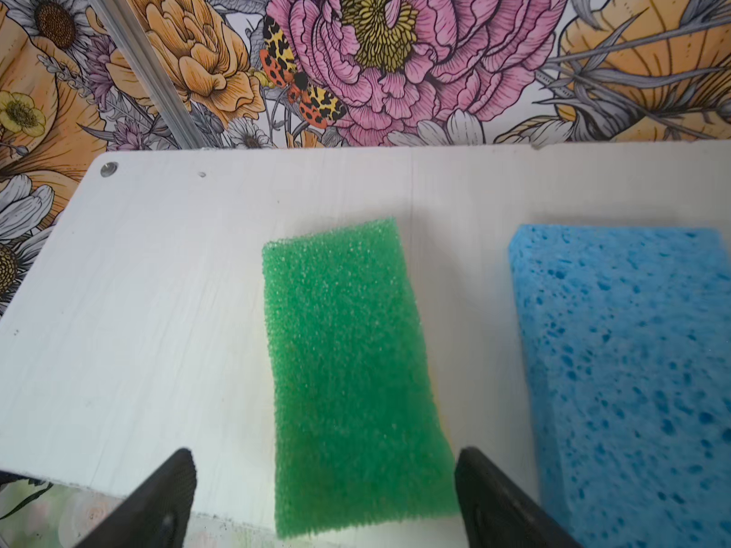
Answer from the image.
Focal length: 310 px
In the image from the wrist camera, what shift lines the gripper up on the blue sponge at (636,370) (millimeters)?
right by 115; up by 12
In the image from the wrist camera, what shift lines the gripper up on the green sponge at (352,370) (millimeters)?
right by 12; up by 6
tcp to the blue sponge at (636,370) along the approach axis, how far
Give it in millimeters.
25
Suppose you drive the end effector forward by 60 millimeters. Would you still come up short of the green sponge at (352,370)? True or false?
false
